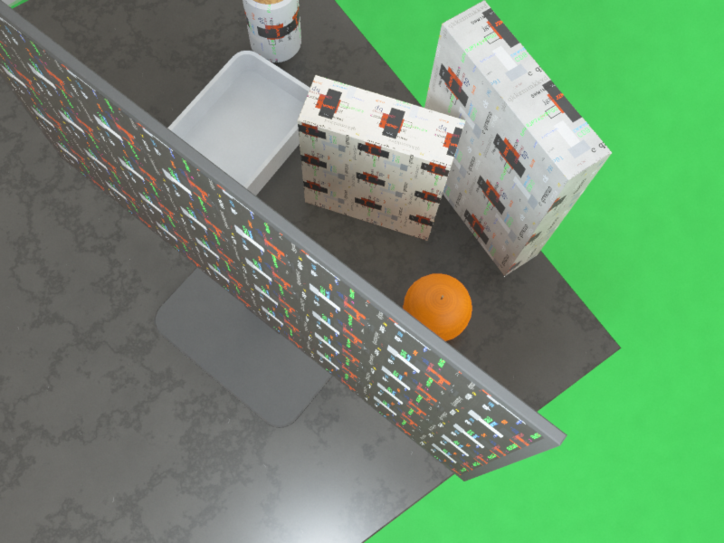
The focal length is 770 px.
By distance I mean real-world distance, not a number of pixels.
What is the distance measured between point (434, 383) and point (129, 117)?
286 millimetres

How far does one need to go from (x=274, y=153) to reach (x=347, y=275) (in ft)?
1.71

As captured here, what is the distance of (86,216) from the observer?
0.99 metres

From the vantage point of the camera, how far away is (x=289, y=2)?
96.5cm

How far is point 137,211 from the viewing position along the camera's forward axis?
85.4 cm

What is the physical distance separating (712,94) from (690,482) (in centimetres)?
100.6

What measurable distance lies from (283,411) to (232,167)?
330mm

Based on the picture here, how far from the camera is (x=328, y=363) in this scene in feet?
2.63

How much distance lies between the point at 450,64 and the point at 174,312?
0.44 metres

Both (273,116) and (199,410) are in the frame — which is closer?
(199,410)

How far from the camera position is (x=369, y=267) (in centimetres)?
98.3

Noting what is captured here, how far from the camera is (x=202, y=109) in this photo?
1.03 meters

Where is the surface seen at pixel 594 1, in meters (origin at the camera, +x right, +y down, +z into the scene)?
(0.635, -0.739, 2.107)

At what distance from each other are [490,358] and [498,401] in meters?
0.47

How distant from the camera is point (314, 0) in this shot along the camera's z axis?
1.11 metres

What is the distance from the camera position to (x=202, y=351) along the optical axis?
93.2cm

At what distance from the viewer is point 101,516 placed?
0.88 meters

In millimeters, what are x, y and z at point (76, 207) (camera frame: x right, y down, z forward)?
(-370, -83, 997)

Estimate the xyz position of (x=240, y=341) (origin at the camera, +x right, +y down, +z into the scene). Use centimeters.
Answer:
(-14.8, 8.5, 93.7)

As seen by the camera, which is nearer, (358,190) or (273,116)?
(358,190)
